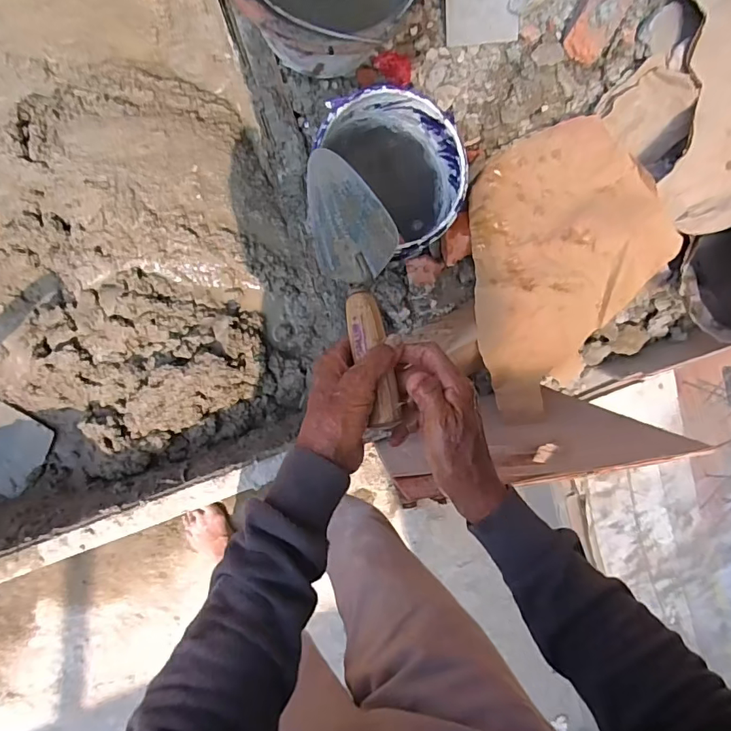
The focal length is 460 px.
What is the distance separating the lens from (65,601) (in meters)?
1.04

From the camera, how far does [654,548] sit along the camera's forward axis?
1083mm

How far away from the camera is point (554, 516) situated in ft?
3.59

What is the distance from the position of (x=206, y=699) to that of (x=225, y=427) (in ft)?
2.01

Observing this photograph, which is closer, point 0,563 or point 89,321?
point 0,563

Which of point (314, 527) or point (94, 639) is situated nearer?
point (314, 527)

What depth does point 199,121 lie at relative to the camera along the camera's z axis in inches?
33.99

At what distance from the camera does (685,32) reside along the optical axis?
595mm

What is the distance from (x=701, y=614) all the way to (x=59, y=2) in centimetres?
190.0

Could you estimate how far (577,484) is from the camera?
1022 millimetres

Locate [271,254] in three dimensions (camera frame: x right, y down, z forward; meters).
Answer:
(-0.178, -0.210, 0.880)

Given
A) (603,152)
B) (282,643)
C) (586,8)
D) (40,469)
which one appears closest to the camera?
(282,643)

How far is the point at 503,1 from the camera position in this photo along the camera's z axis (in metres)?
0.60

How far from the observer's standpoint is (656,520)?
1.07m

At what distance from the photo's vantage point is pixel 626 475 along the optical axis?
3.430 ft

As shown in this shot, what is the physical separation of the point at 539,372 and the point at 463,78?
0.45m

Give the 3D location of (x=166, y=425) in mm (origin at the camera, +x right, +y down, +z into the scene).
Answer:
(-346, 104, 808)

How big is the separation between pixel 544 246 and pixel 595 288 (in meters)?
0.10

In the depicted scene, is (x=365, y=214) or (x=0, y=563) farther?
(x=0, y=563)

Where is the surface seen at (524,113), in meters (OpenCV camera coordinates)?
(0.226, -0.359, 0.662)

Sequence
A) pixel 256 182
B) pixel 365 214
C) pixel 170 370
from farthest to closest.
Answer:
pixel 256 182
pixel 170 370
pixel 365 214

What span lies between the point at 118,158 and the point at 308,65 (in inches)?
16.37

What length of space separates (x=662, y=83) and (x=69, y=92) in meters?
0.98
